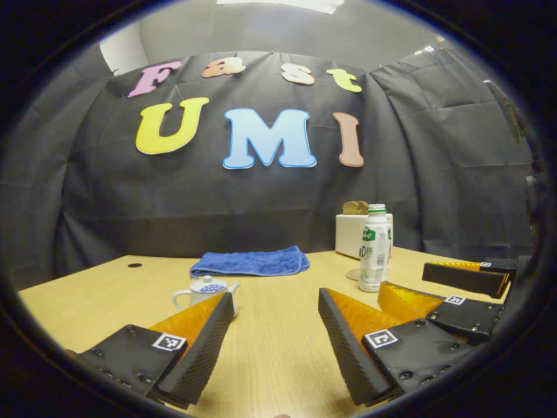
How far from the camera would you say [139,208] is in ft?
2.08

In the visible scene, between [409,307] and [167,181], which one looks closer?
[409,307]

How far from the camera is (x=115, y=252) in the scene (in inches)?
23.93

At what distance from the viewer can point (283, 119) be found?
739 mm

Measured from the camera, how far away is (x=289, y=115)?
29.28 inches

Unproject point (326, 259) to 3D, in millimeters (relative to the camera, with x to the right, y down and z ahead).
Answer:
(177, 207, 633)

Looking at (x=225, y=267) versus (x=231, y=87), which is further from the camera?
(x=231, y=87)

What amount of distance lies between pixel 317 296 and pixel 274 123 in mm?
746

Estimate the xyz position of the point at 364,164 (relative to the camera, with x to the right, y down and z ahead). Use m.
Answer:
(0.409, -0.245, 0.797)

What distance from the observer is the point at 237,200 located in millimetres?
697

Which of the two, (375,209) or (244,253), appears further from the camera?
(244,253)

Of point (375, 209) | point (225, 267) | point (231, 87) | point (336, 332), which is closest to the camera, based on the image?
point (336, 332)

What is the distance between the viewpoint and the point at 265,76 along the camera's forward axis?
0.76m

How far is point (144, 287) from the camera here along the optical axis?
356 millimetres

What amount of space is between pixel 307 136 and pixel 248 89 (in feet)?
1.35

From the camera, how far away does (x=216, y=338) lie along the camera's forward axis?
0.267 ft

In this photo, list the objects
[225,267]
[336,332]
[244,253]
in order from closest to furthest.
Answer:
[336,332] → [225,267] → [244,253]

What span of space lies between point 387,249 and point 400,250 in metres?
0.45

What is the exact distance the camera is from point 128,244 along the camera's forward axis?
62.2cm

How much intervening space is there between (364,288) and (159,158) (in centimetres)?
88.8

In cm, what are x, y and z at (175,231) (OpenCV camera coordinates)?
(-41.3, 10.2, 65.8)

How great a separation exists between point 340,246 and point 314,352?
0.56m

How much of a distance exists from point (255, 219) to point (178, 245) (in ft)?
1.11
